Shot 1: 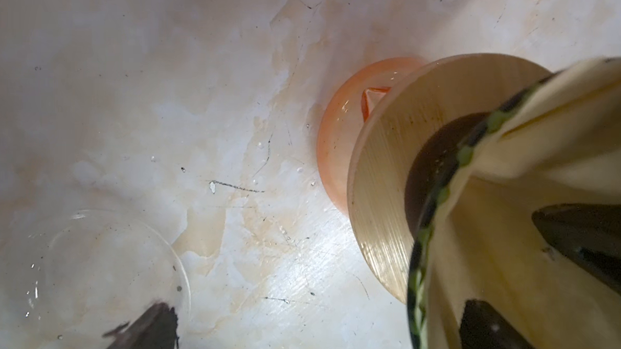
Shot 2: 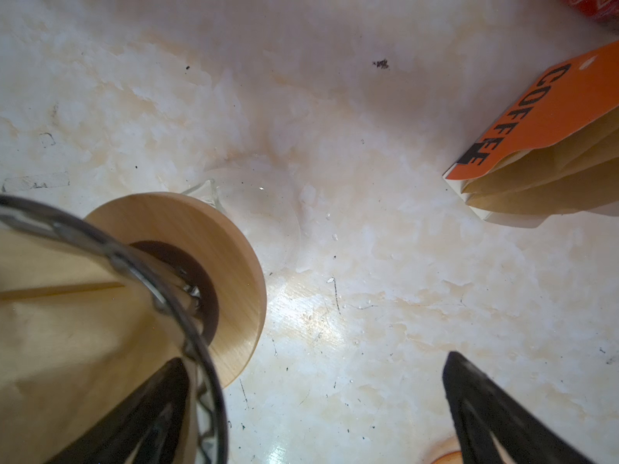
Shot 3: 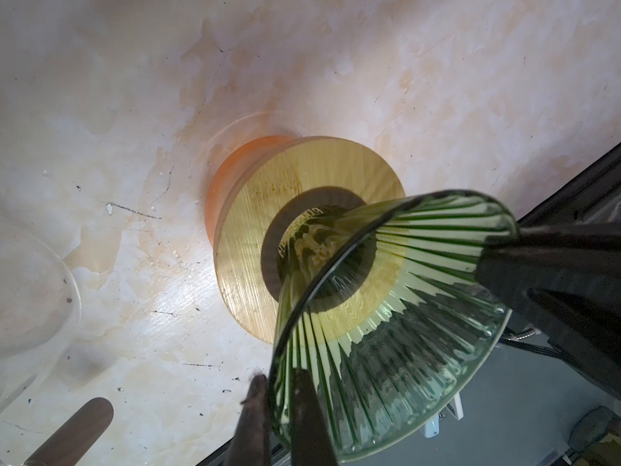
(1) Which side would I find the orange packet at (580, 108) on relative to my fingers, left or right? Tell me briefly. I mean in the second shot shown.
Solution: Hmm, right.
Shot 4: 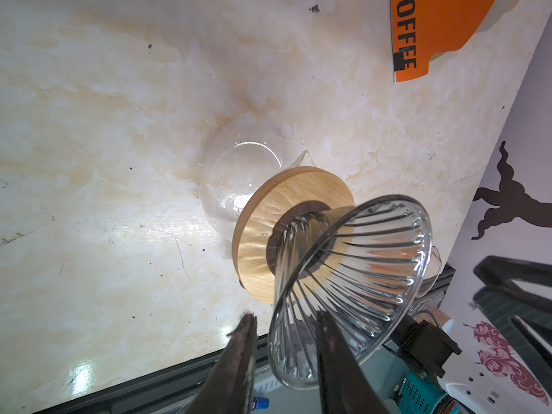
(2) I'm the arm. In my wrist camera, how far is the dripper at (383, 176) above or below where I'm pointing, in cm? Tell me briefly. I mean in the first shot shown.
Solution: A correction of 1.4 centimetres up.
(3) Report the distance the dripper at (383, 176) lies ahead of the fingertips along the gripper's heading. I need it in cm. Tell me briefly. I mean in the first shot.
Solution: Approximately 4.7 centimetres.
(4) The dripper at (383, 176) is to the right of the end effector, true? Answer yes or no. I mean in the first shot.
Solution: Yes
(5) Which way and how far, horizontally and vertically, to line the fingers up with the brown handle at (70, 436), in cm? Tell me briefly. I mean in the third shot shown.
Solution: Just 12.0 centimetres left and 9.6 centimetres down.
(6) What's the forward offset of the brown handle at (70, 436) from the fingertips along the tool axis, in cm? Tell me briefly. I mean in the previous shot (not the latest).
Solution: Something like 4.5 centimetres.
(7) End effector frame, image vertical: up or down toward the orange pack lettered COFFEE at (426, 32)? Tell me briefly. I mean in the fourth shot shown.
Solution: Up from the camera's view.
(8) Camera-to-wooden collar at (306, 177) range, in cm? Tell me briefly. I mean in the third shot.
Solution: 12.8 centimetres.
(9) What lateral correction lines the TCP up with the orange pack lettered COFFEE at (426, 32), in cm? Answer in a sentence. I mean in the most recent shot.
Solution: My estimate is 16.5 centimetres right.
